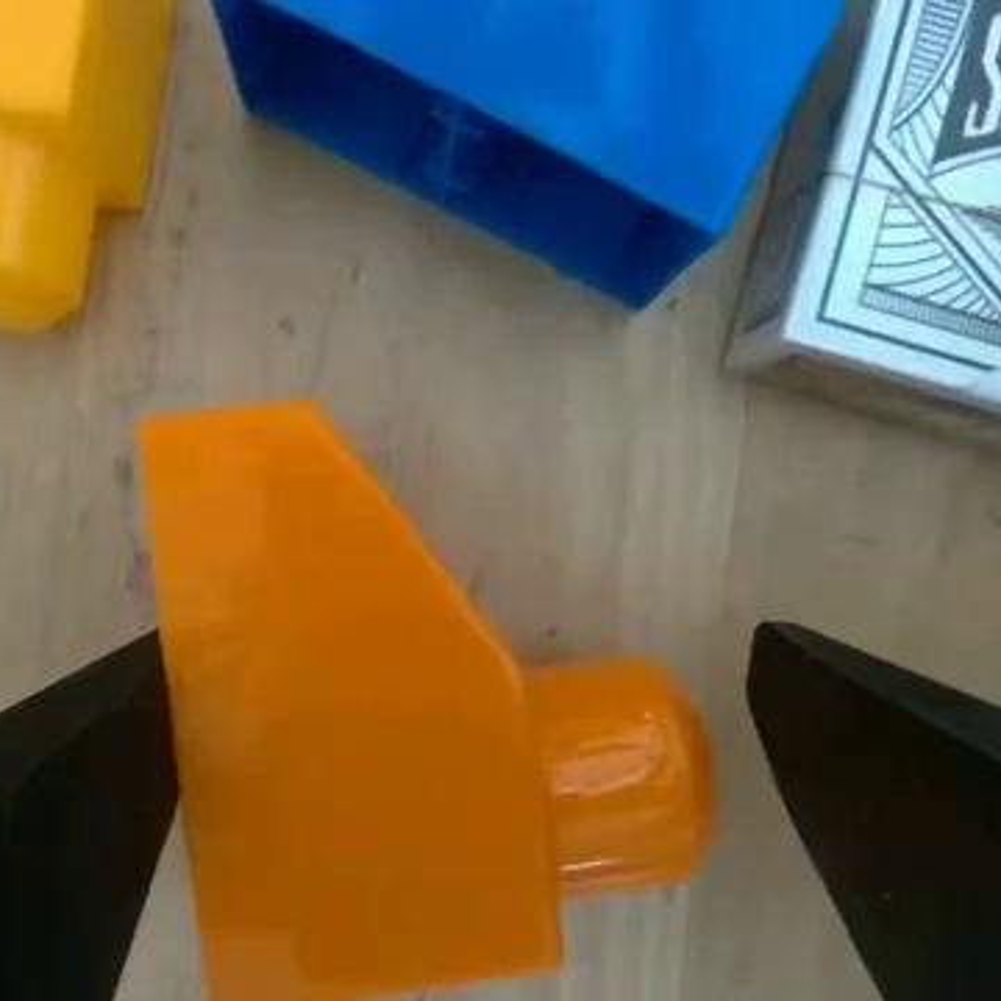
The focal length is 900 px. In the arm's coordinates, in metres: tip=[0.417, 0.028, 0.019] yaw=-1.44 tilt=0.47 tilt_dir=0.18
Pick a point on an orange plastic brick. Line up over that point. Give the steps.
Orange plastic brick: pixel (418, 782)
Going straight down, the gripper lands at: (469, 659)
Offset right in the image ≈ -0.007 m
Offset up in the image ≈ -0.011 m
Image right, in the arm's axes = (cos(yaw), sin(yaw)) = (cos(-1.44), sin(-1.44)) = (0.130, -0.991)
Image up, in the arm's axes = (-sin(yaw), cos(yaw)) = (0.991, 0.130)
Move = offset right · image right + offset up · image up = -0.007 · (0.130, -0.991) + (-0.011) · (0.991, 0.130) = (-0.012, 0.006) m
Goal = tip + move = (0.417, 0.028) + (-0.012, 0.006) = (0.405, 0.034) m
Length of the move = √((-0.012)² + 0.006²) = 0.013 m
Lined up before moving (within 0.02 m)? 0.013 < 0.02, so yes
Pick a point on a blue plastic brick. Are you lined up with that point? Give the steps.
Blue plastic brick: pixel (574, 115)
Going straight down, the gripper lands at: (469, 659)
Offset right in the image ≈ 0.010 m
Offset up in the image ≈ 0.057 m
Image right, in the arm's axes = (cos(yaw), sin(yaw)) = (cos(-1.44), sin(-1.44)) = (0.130, -0.991)
Image up, in the arm's axes = (-sin(yaw), cos(yaw)) = (0.991, 0.130)
Move = offset right · image right + offset up · image up = 0.010 · (0.130, -0.991) + 0.057 · (0.991, 0.130) = (0.058, -0.002) m
Goal = tip + move = (0.417, 0.028) + (0.058, -0.002) = (0.475, 0.026) m
Length of the move = √(0.058² + (-0.002)²) = 0.058 m
Lined up (within 0.02 m)? 0.058 ≥ 0.02, so no
